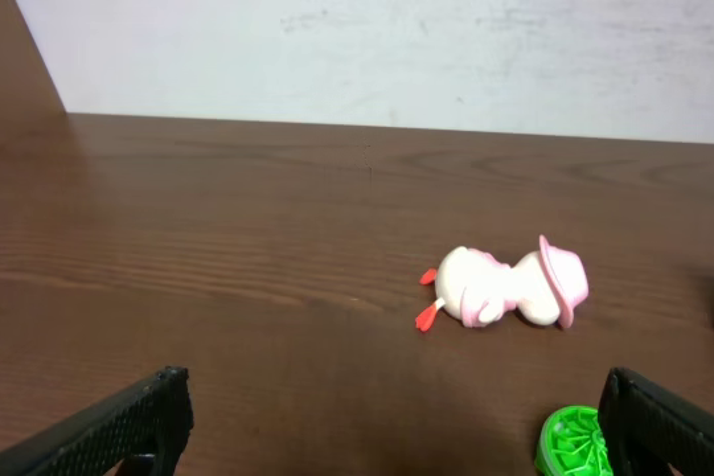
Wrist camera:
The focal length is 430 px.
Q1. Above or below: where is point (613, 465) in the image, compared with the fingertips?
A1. below

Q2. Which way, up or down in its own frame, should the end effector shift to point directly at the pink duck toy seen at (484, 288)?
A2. down

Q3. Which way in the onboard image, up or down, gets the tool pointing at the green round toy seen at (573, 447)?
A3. down

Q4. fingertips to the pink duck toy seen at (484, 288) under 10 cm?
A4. no

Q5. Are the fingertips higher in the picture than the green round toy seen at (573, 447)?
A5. yes

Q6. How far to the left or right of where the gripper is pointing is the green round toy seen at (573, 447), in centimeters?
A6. right by 10 cm

